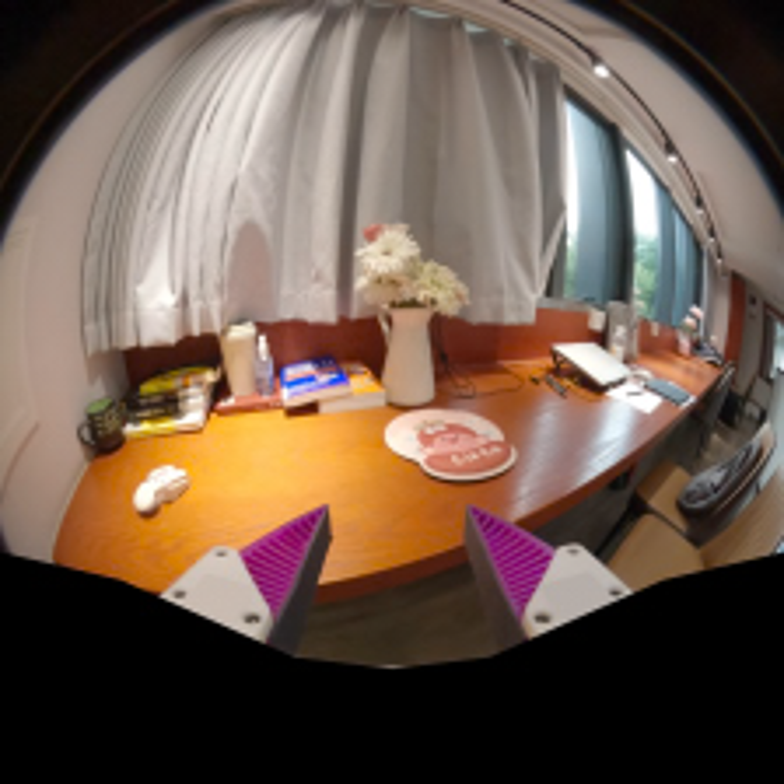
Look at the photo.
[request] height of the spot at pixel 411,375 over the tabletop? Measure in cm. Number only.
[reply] 7.0
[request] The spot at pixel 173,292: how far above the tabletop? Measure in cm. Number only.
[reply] 28.3
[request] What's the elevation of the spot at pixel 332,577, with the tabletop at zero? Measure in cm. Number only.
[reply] 0.0
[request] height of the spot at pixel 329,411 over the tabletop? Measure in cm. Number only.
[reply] 0.0
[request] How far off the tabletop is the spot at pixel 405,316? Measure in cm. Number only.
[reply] 19.5
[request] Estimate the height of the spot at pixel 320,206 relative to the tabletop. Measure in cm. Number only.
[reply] 43.1
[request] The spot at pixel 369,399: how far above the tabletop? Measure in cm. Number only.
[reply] 2.0
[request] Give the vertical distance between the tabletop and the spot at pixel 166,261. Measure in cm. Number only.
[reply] 34.7
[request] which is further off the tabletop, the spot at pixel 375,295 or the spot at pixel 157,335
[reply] spot at pixel 375,295
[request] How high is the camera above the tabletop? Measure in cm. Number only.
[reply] 29.9
